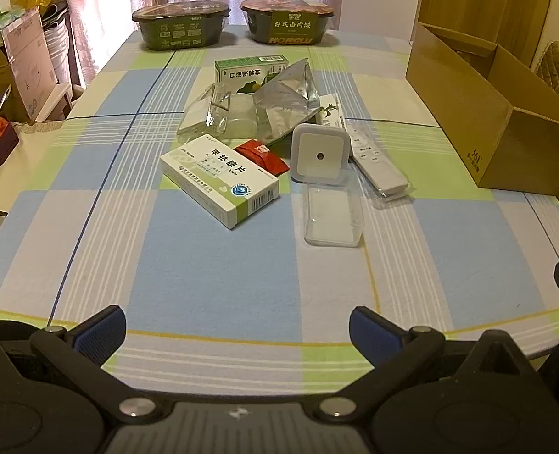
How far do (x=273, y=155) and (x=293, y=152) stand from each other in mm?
38

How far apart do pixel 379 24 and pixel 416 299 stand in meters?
1.098

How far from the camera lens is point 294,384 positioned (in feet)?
0.804

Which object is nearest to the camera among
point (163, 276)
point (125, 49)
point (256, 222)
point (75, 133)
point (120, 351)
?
point (120, 351)

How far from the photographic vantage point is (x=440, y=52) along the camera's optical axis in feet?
1.561

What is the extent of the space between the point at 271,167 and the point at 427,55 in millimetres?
394

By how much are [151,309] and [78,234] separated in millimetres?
126

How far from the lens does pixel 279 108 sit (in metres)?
0.405

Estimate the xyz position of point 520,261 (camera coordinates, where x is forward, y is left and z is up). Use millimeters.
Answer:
(343, -298, -41)

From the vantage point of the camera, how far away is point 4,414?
0.042m

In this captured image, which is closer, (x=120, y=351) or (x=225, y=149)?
(x=120, y=351)

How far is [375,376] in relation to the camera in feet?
0.243

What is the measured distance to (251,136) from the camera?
44.8 centimetres

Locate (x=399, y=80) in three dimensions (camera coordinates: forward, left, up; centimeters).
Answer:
(62.7, -25.3, 29.8)

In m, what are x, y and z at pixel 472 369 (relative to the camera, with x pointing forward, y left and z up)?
(0.073, -0.051, -0.036)

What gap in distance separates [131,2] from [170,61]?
3.639ft

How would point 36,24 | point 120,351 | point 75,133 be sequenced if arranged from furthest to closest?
1. point 36,24
2. point 75,133
3. point 120,351

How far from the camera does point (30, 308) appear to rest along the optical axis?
249mm

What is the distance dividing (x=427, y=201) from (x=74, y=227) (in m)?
0.411

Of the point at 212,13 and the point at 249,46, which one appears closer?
the point at 212,13

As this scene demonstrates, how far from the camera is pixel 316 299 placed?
0.295 m

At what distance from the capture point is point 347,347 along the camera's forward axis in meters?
0.268

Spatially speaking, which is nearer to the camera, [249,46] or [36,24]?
[249,46]
